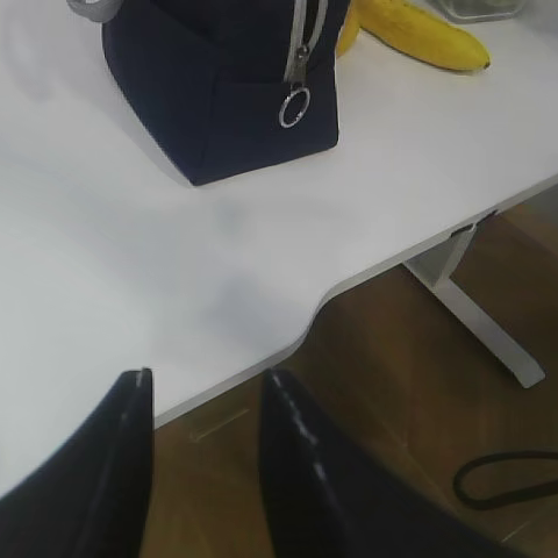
Q1. gripper has to go right for the bag seen at (228,80)?
1) No
2) Yes
A1. 2

Q2. How far ahead of the fingertips is the bag seen at (228,80), measured along the gripper's pointing direction?
1) 139 cm
2) 31 cm
3) 297 cm
4) 65 cm
A2. 2

